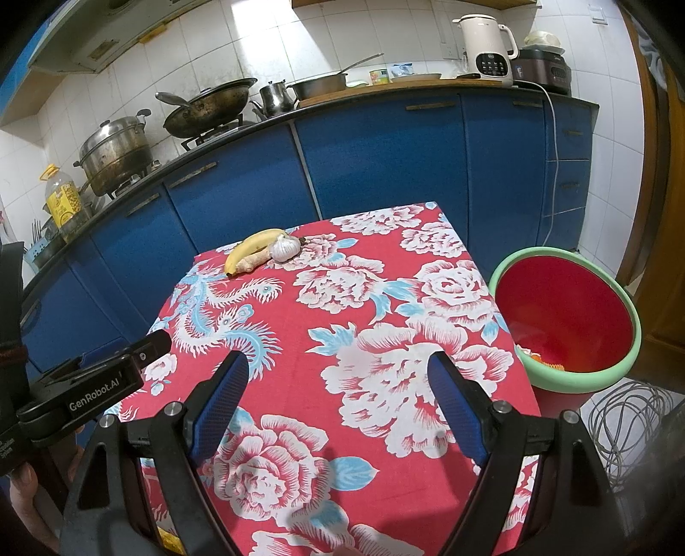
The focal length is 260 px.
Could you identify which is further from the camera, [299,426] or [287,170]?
[287,170]

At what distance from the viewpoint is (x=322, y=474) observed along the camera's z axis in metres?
0.173

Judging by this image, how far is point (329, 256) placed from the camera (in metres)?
0.429

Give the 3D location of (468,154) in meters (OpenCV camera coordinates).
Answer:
(0.374, -0.379, 0.640)

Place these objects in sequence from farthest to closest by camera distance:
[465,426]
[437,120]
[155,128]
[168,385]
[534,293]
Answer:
[155,128], [437,120], [534,293], [168,385], [465,426]

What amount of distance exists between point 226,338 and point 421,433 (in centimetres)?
27.1

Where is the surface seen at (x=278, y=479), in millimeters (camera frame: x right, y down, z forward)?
(-53, 166, 173)

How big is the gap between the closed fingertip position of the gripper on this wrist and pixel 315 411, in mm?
126

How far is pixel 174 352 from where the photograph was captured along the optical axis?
1.091 feet

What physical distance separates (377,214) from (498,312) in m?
0.325

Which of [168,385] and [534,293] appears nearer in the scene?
[168,385]

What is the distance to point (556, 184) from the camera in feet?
2.376

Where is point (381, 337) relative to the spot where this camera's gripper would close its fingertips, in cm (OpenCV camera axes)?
(4.3, 2.1, 14.5)

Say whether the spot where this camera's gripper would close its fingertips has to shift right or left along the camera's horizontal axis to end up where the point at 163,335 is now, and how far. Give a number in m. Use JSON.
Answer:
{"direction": "left", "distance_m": 0.135}

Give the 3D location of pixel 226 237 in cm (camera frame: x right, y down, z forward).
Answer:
(-32.5, -13.1, 69.0)

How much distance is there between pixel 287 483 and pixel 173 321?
35.4 centimetres

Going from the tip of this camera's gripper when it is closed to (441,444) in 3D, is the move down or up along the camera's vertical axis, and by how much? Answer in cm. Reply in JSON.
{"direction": "down", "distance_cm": 9.2}

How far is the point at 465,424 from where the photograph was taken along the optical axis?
73 millimetres

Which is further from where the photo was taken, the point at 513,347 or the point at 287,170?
the point at 287,170

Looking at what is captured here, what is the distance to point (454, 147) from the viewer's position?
0.625 meters

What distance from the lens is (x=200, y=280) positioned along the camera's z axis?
490 mm

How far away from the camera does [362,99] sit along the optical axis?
52.6 cm

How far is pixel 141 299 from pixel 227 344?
0.708 metres

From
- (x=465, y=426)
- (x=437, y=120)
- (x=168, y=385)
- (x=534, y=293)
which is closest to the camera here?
(x=465, y=426)

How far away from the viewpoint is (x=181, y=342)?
0.345 m

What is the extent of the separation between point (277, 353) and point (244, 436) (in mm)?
106

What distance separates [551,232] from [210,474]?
1.304m
